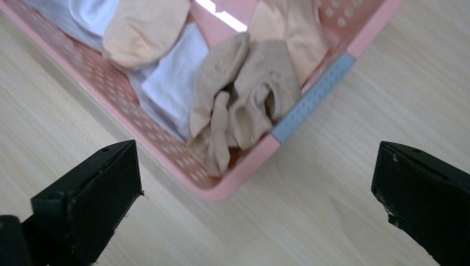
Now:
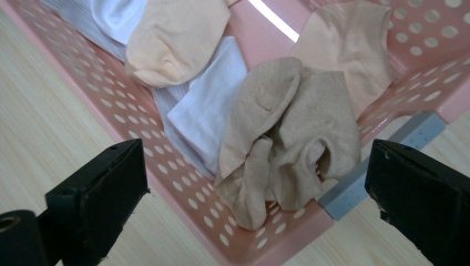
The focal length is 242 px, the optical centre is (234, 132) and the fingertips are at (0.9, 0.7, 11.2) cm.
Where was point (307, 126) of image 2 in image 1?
[254, 77]
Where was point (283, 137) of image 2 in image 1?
[237, 89]
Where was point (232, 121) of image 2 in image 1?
[197, 88]
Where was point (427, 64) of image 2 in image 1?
[350, 31]
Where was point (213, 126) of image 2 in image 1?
[182, 97]
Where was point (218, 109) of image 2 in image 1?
[186, 82]
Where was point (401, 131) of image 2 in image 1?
[325, 69]
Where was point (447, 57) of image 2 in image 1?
[361, 21]
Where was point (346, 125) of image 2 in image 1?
[287, 76]
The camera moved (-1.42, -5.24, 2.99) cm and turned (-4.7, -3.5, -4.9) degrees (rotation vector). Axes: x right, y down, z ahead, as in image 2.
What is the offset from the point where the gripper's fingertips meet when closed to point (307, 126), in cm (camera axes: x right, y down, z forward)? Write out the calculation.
Match in image 1: (254, 77)
Lens distortion: small
With the camera's turn undone = (254, 77) rotated by (4.7, 3.5, 4.9) degrees = (275, 58)
Disparity in y = 58 - 126 = -68 px
Pixels from centre = 58 - 132 = -74 px
Depth = (focal length * move down - pixels from centre * move ahead) / disparity = (242 * (-5.24) - (-74) * 2.99) / (-68) = (-1268.08 - (-221.26)) / (-68) = -1046.82 / (-68) = 15.4 cm
Right of the camera = (x - centre x) * depth / focal length = (307 - 234) * 15.4 / 242 = 4.6 cm
Down from the camera = (y - centre y) * depth / focal length = (126 - 132) * 15.4 / 242 = -0.4 cm
Offset = (right, down, depth) - fingertips = (4.6, -0.4, 15.4) - (0.9, 0.7, 11.2) = (3.7, -1.1, 4.2) cm
Would closing now pinch that exact spot? no
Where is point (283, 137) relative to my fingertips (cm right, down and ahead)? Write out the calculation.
Match in image 1: (237, 89)
Lens distortion: small
With the camera's turn undone = (237, 89) rotated by (4.7, 3.5, 4.9) degrees = (257, 69)
Disparity in y = 69 - 137 = -68 px
Pixels from centre = 69 - 132 = -63 px
Depth = (focal length * move down - pixels from centre * move ahead) / disparity = (242 * (-5.24) - (-63) * 2.99) / (-68) = (-1268.08 - (-188.37)) / (-68) = -1079.71 / (-68) = 15.9 cm
Right of the camera = (x - centre x) * depth / focal length = (283 - 234) * 15.9 / 242 = 3.2 cm
Down from the camera = (y - centre y) * depth / focal length = (137 - 132) * 15.9 / 242 = 0.3 cm
Offset = (right, down, depth) - fingertips = (3.2, 0.3, 15.9) - (0.9, 0.7, 11.2) = (2.3, -0.4, 4.7) cm
Would closing now pinch that exact spot? no
